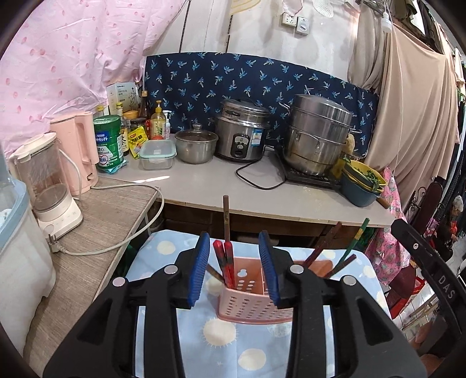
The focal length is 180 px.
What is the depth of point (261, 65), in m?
0.776
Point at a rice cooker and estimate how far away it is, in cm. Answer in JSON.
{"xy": [241, 126], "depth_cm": 70.3}
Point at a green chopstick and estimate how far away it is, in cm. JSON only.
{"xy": [355, 240], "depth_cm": 23.5}
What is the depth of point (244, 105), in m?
0.692
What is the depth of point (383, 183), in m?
0.619
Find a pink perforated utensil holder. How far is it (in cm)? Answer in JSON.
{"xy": [246, 305], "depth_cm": 23.0}
